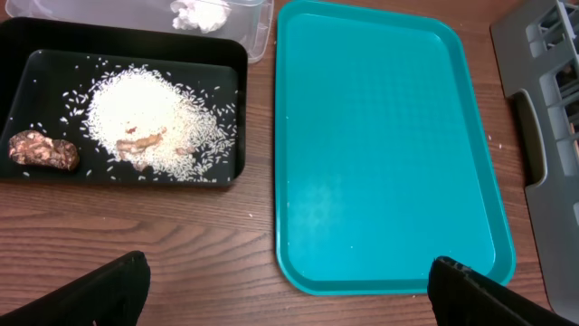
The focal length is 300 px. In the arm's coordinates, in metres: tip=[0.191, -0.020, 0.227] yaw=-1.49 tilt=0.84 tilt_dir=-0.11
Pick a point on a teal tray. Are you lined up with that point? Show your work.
Teal tray: at (389, 203)
Where the gripper would land if lowered vertically: (244, 274)
Gap right in the picture ≈ 0.178 m
Gap up in the picture ≈ 0.086 m
Picture right, in the arm's axes = (cos(yaw), sin(yaw)) = (cos(-1.49), sin(-1.49)) = (0.081, -0.997)
Picture up, in the arm's axes = (-sin(yaw), cos(yaw)) = (0.997, 0.081)
Move = gap right · picture right + gap up · picture up = 0.178 · (0.081, -0.997) + 0.086 · (0.997, 0.081) = (0.100, -0.170) m
Goal = tip + move = (0.191, -0.020) + (0.100, -0.170) = (0.291, -0.190) m
Distance to move = √(0.100² + (-0.170)²) = 0.197 m
Lined up (within 0.02 m)? 0.197 ≥ 0.02, so no
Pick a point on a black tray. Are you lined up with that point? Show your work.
Black tray: at (49, 45)
Where the gripper would land if lowered vertically: (244, 274)
Gap right in the picture ≈ -0.249 m
Gap up in the picture ≈ 0.255 m
Picture right, in the arm's axes = (cos(yaw), sin(yaw)) = (cos(-1.49), sin(-1.49)) = (0.081, -0.997)
Picture up, in the arm's axes = (-sin(yaw), cos(yaw)) = (0.997, 0.081)
Move = gap right · picture right + gap up · picture up = -0.249 · (0.081, -0.997) + 0.255 · (0.997, 0.081) = (0.234, 0.269) m
Goal = tip + move = (0.191, -0.020) + (0.234, 0.269) = (0.425, 0.249) m
Distance to move = √(0.234² + 0.269²) = 0.357 m
Lined up (within 0.02 m)? 0.357 ≥ 0.02, so no
